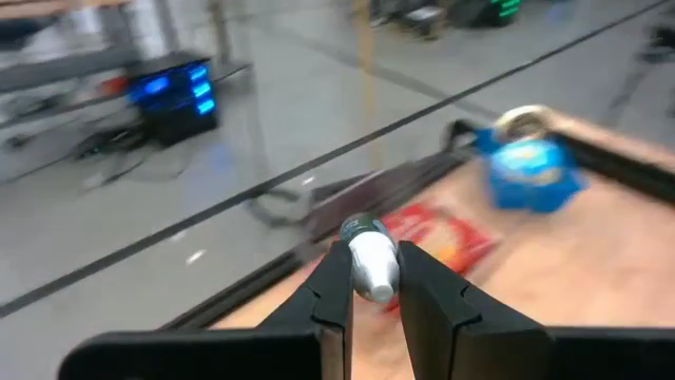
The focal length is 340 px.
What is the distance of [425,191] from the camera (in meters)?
0.53

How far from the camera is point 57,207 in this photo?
1707mm

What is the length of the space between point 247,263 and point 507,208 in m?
1.16

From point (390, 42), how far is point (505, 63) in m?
1.24

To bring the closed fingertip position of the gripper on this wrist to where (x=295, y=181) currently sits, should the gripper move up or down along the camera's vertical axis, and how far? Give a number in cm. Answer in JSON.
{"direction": "up", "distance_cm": 8.6}

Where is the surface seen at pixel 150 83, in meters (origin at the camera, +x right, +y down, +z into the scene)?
(-1.105, -0.636, 1.971)

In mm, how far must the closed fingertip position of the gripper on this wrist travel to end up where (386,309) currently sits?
248

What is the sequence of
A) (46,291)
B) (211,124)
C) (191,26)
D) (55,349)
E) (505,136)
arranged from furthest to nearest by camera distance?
(191,26) → (211,124) → (46,291) → (55,349) → (505,136)

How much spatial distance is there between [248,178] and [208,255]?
1.813ft

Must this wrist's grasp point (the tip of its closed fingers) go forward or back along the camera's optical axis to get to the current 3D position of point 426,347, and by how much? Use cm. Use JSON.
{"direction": "back", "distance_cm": 3.6}

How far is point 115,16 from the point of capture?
81.62 inches

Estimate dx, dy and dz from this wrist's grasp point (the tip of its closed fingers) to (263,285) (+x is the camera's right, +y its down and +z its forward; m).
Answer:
(-0.096, 0.084, 0.271)

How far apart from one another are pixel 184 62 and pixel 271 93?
81.8 cm

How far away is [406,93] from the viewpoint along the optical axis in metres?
2.75

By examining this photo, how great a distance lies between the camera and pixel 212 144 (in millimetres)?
2174

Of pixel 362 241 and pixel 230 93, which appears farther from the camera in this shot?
pixel 230 93

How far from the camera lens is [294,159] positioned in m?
2.03

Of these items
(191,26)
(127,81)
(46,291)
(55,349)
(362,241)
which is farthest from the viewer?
(191,26)

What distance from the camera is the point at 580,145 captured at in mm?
599

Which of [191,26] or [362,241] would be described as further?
[191,26]

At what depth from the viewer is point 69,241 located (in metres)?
1.53

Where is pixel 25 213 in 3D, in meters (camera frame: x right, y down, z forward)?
(-1.556, 0.101, 1.673)

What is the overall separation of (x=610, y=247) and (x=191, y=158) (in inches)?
80.70

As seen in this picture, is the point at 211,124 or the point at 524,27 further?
the point at 524,27

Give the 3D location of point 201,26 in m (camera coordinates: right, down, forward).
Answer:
(-1.353, -1.627, 3.317)

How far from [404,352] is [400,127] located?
2.10 metres

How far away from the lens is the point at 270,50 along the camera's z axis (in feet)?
11.88
